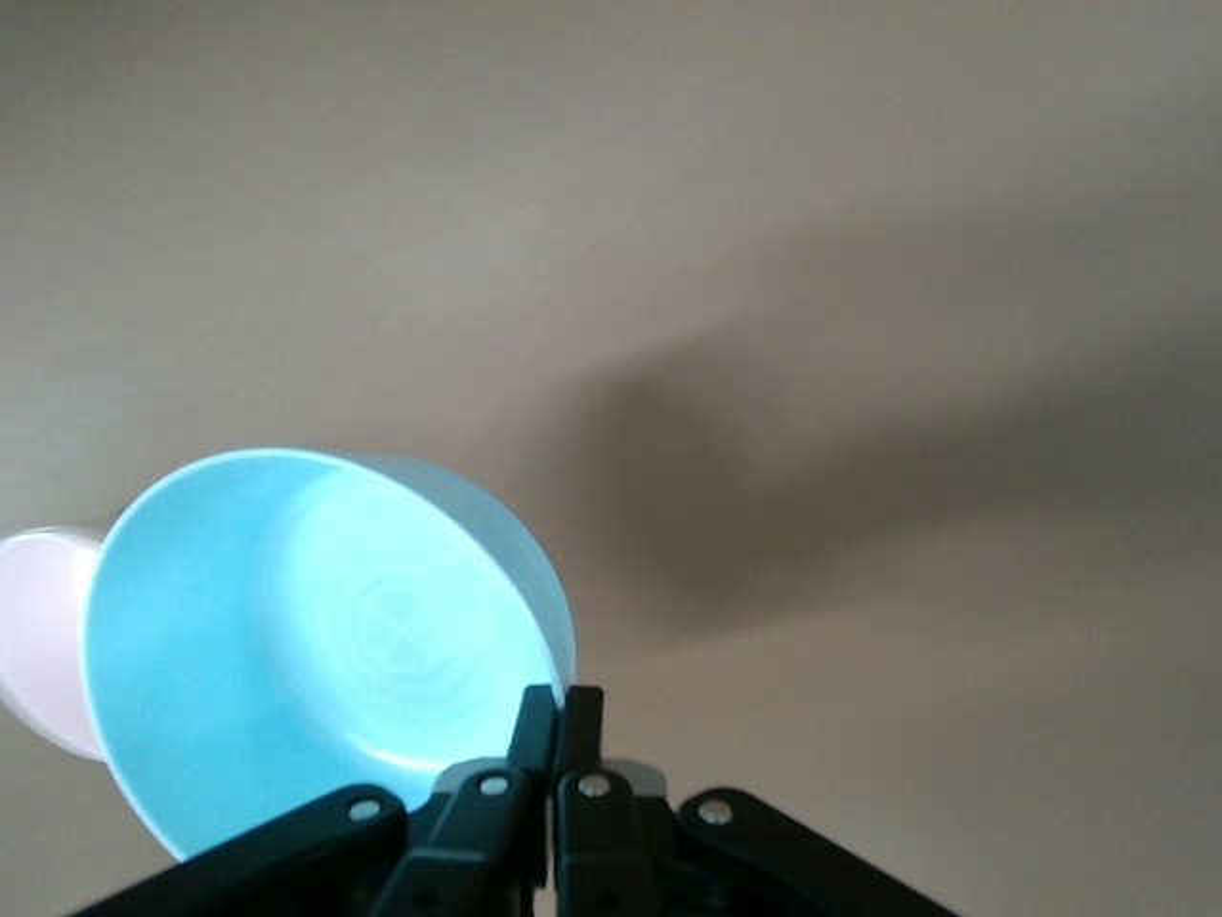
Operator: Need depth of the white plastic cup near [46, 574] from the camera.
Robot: around 34.0 cm
